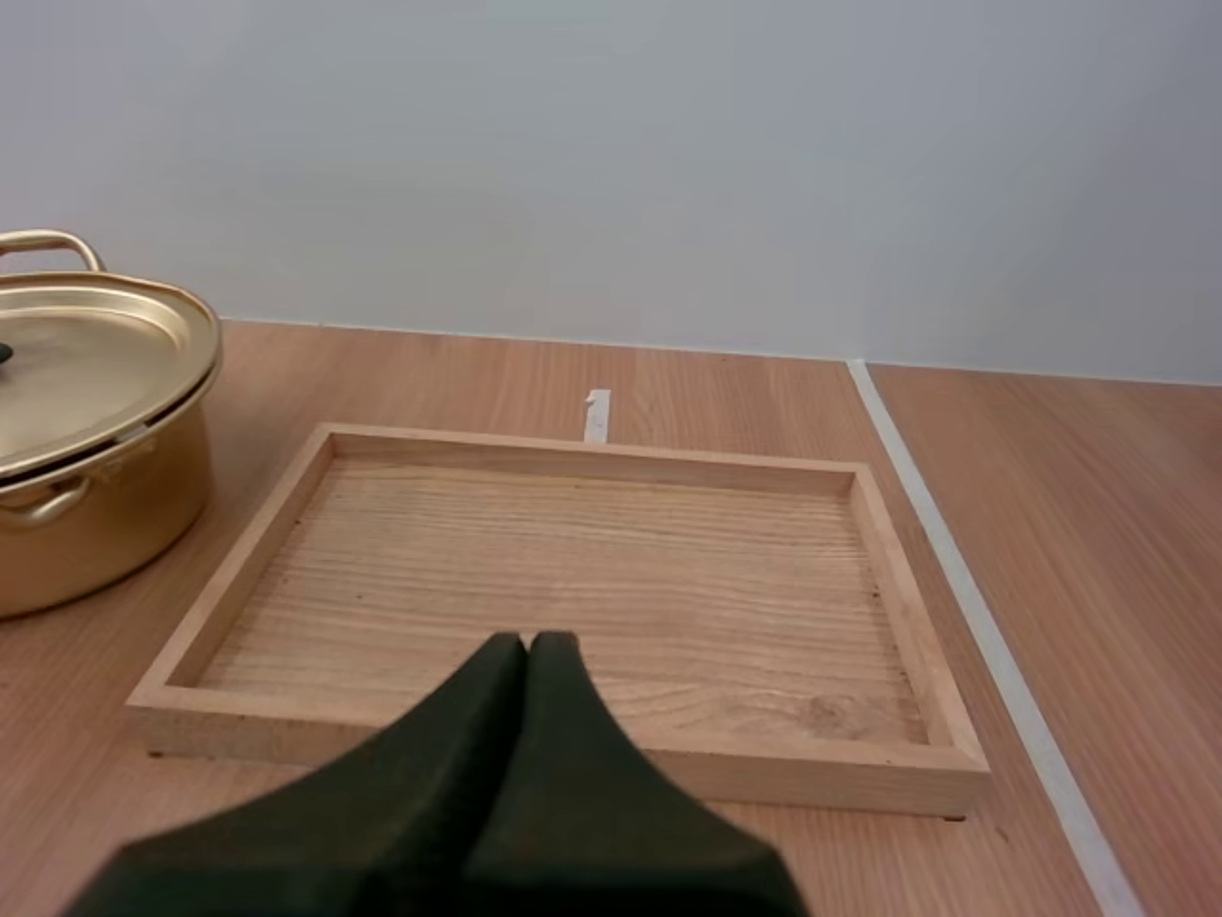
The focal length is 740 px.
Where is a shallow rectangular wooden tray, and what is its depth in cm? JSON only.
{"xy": [573, 572], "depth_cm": 30.1}
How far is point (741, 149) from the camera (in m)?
0.410
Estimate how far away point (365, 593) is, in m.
0.284
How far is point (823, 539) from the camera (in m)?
0.325
